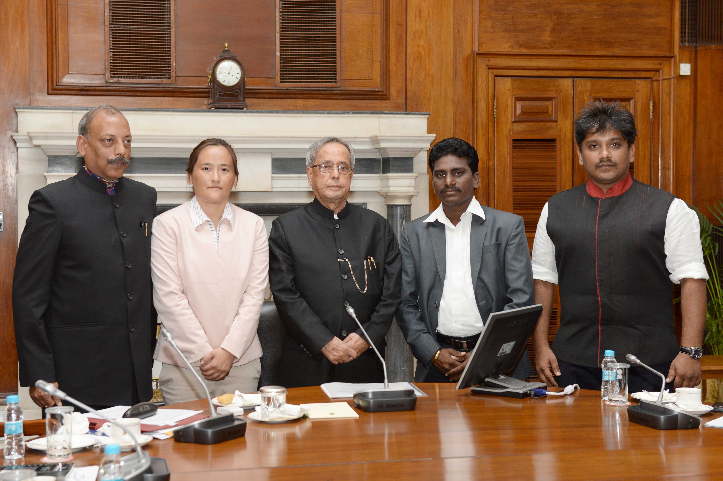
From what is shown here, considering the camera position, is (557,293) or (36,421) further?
(557,293)

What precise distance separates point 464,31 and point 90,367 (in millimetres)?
3111

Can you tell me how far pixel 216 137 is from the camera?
3799 millimetres

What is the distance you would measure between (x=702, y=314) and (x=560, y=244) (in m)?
0.59

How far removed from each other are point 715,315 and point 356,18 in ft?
9.97

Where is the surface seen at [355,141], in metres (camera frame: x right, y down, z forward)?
(-0.04, -0.60, 3.94)

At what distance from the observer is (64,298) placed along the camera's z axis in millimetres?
2414

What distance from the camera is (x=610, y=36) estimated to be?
4.39 m

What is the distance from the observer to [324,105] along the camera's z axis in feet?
13.7

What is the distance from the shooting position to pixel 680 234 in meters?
2.49

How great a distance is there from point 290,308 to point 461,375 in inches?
28.1

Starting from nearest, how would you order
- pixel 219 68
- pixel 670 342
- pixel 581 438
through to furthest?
1. pixel 581 438
2. pixel 670 342
3. pixel 219 68

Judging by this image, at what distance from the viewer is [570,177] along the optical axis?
441 centimetres

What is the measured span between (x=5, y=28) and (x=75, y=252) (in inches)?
84.6

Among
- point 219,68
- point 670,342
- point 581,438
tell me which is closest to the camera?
point 581,438

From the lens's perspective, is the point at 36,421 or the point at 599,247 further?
the point at 599,247

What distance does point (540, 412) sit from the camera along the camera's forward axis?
2006mm

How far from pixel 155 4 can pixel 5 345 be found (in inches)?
87.4

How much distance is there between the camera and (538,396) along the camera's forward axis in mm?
2188

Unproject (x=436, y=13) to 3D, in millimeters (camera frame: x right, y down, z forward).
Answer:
(482, -1470, 4227)

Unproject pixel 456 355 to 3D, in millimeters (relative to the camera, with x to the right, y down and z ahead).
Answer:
(380, 461, 2613)

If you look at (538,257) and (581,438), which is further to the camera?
(538,257)

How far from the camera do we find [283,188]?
12.9 feet
